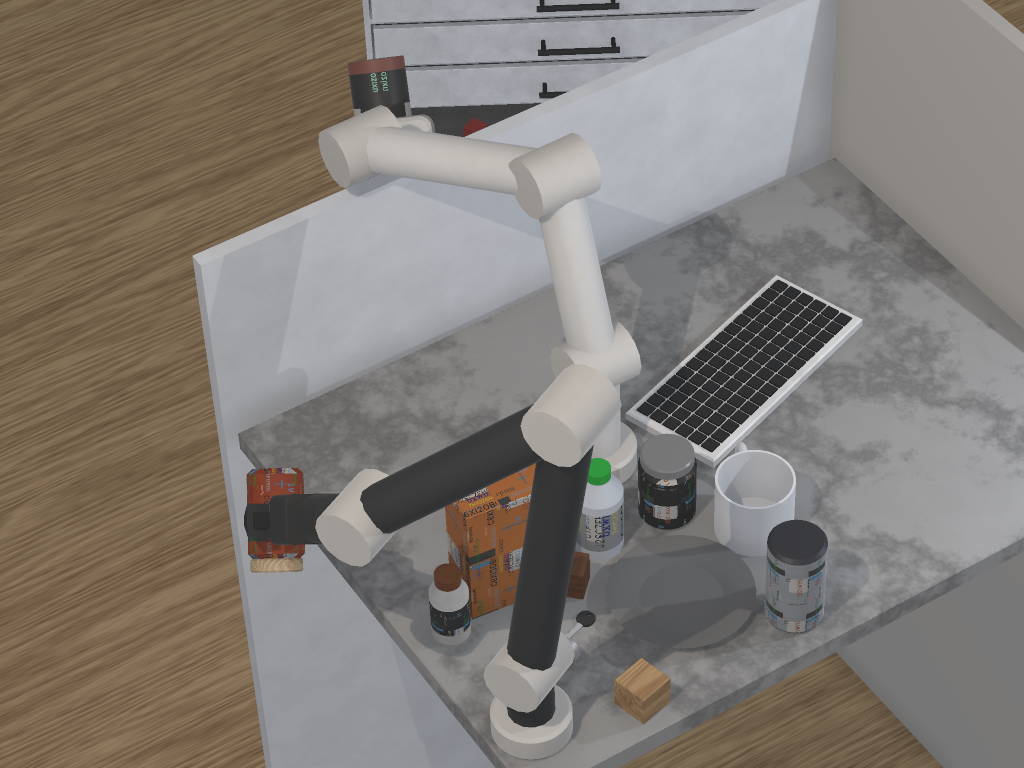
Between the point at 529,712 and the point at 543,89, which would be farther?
the point at 543,89

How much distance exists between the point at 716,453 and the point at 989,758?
3.057 ft

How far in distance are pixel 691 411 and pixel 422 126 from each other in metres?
0.46

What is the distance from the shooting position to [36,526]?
15.838 ft

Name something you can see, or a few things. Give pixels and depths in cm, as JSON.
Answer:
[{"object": "key", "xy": [582, 622], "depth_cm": 344.1}, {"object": "keyboard", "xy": [745, 369], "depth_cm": 369.5}]

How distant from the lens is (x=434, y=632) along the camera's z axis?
3.43 metres

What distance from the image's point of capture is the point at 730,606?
11.296 feet

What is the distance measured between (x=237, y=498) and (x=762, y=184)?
0.79m

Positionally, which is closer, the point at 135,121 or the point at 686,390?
the point at 686,390

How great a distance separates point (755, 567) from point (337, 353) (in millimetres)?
583

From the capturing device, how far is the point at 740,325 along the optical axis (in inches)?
147.57

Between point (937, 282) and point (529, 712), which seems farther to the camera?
point (937, 282)

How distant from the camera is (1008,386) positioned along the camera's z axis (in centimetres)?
368.2

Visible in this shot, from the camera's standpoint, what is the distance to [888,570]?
348.5cm

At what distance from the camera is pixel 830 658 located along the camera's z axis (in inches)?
180.72

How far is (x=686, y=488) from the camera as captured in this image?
3.49 m

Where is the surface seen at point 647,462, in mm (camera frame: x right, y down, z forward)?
(152, 88, 3478)

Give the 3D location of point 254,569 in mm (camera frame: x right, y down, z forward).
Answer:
(-279, 201, 3344)
